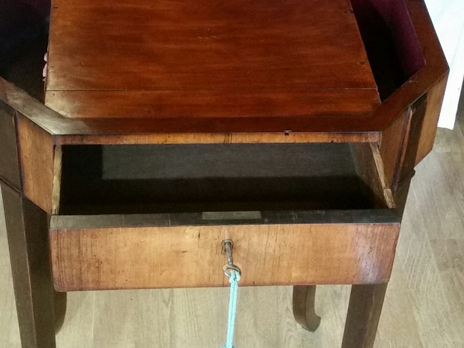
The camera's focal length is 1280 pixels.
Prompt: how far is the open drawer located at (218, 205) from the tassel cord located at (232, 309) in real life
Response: 0.10 m

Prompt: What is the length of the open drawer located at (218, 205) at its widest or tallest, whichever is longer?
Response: 0.31 m

